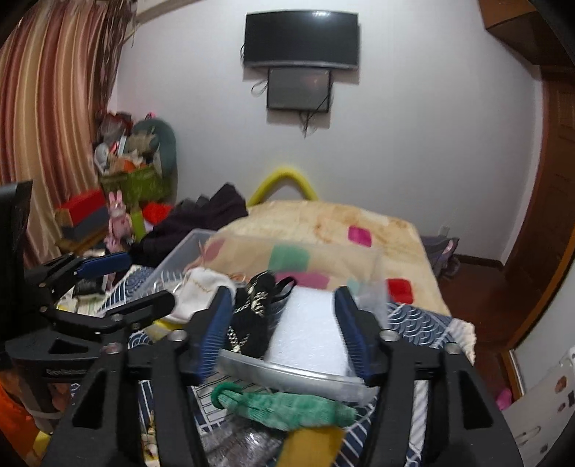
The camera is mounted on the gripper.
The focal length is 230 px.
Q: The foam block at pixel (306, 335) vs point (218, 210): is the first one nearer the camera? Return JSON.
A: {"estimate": true}
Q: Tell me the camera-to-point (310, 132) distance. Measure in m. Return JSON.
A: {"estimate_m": 1.387}
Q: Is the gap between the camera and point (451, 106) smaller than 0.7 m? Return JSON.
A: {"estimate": false}
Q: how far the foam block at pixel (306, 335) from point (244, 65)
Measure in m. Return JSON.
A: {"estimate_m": 1.576}
